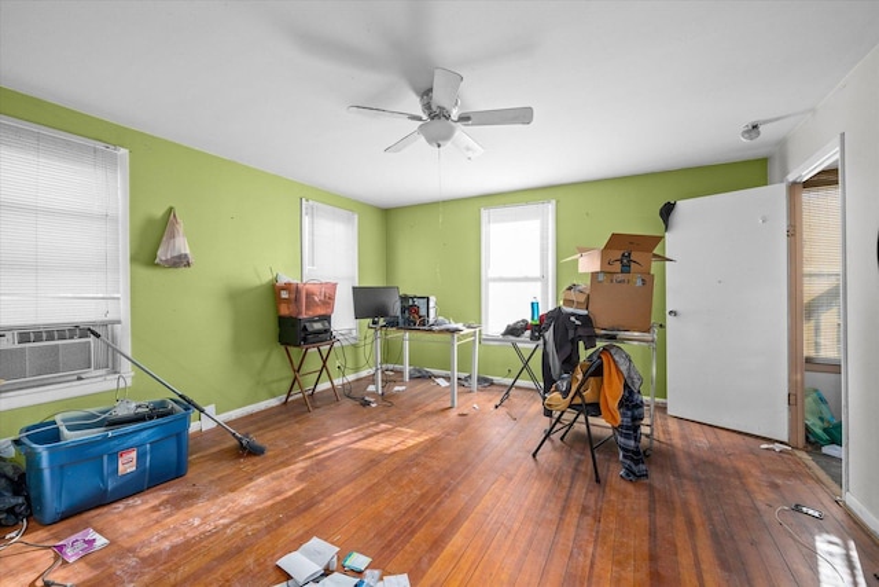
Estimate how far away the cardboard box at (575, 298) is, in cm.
291.4
